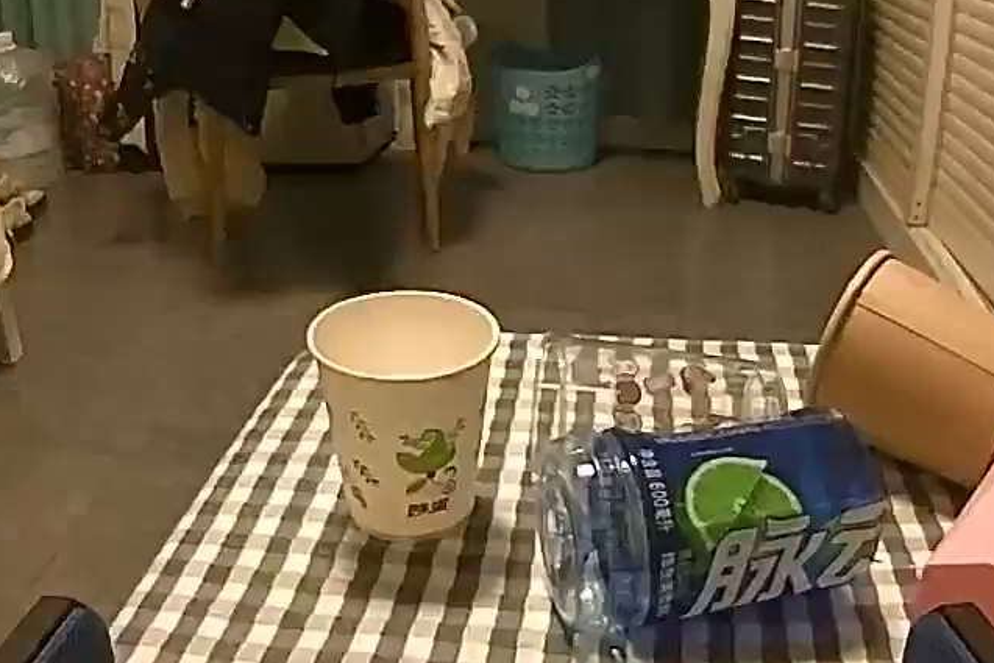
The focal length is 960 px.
Is a gripper opening of 10 centimeters wide enough to fit around the white paper cup at pixel (415, 453)? Yes or no?

yes

relative to the brown paper cup at pixel (918, 368), is the white paper cup at pixel (415, 453) left or right in the picture?

left

